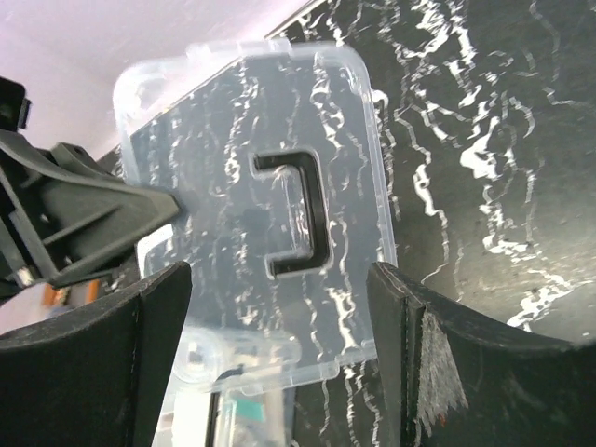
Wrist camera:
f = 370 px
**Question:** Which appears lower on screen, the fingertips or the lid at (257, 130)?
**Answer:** In the camera image, the fingertips appear lower than the lid at (257, 130).

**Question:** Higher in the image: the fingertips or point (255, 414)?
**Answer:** The fingertips are higher in the image.

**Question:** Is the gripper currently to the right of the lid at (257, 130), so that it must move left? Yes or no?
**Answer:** yes

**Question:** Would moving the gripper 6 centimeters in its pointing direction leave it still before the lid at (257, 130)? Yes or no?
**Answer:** yes

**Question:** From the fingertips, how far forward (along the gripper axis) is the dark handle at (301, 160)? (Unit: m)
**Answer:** About 0.104 meters.

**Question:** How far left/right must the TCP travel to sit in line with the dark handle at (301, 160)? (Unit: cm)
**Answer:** It's 1.2 centimeters to the right.

